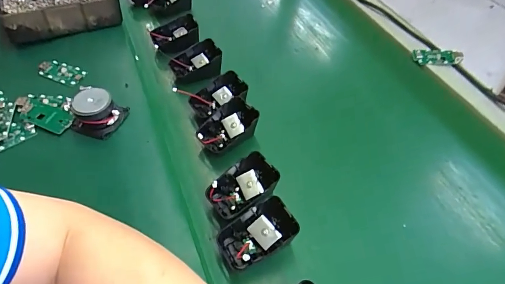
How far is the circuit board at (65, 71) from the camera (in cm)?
47.7
